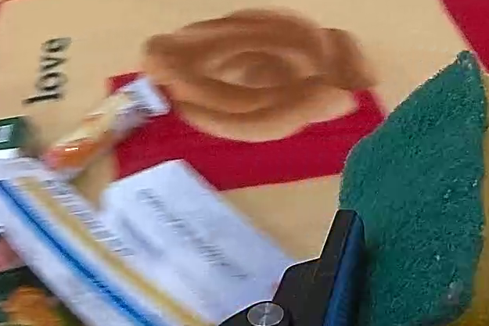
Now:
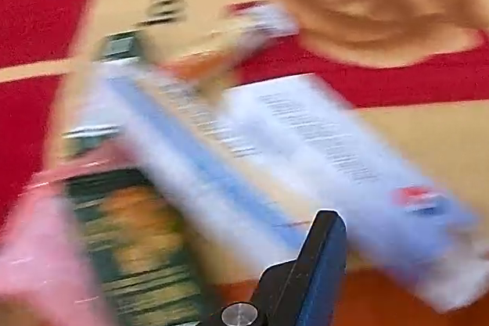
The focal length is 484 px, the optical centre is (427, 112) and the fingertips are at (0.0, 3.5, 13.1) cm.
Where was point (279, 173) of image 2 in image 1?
[157, 275]
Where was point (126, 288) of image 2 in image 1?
out of view
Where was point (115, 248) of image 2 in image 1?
out of view
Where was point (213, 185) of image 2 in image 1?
[95, 290]
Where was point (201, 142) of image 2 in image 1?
[81, 242]
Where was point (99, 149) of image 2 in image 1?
out of view
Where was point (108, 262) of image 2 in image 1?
out of view
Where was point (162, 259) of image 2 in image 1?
out of view
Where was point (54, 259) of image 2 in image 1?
out of view
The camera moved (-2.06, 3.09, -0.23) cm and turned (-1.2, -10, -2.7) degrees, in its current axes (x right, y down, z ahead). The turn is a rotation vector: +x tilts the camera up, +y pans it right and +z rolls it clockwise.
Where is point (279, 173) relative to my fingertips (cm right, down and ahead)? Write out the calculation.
Same point in image 1: (157, 275)
Lens distortion: too large to triangulate
Depth ~ 17.5 cm
Right of the camera ~ -5.6 cm
Down from the camera ~ 2.3 cm
Offset = (right, down, depth) - fingertips = (-5.6, 2.3, 17.5) - (0.0, 3.5, 13.1) = (-5.6, -1.2, 4.4) cm
Between the fingers? no
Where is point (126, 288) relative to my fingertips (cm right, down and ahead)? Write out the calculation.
Same point in image 1: out of view, so can't triangulate
Depth ~ 14.0 cm
Right of the camera ~ -10.8 cm
Down from the camera ~ 6.3 cm
Offset = (right, down, depth) - fingertips = (-10.8, 6.3, 14.0) - (0.0, 3.5, 13.1) = (-10.8, 2.8, 0.9) cm
Between the fingers? no
